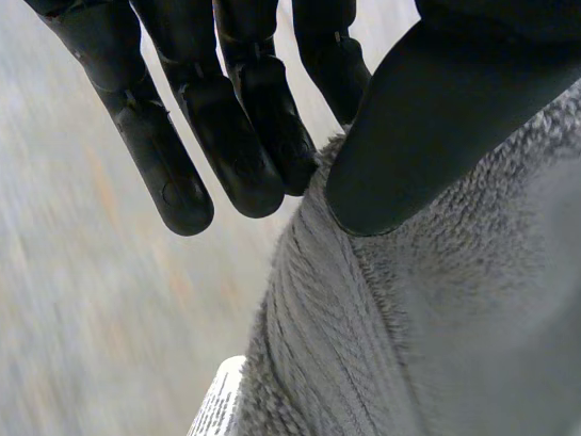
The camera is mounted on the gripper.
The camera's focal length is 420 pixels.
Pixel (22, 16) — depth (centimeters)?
Approximately 57.0 centimeters.
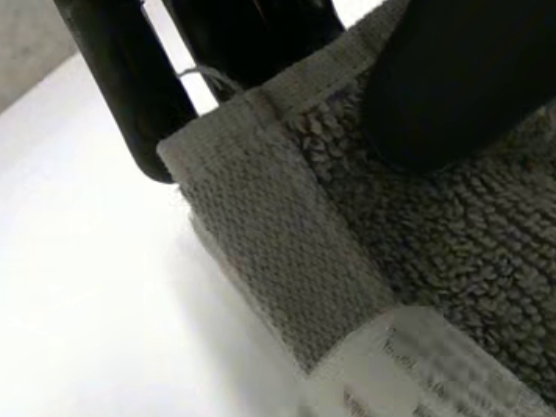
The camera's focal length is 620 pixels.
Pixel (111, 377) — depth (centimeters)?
Approximately 26.8 centimeters.
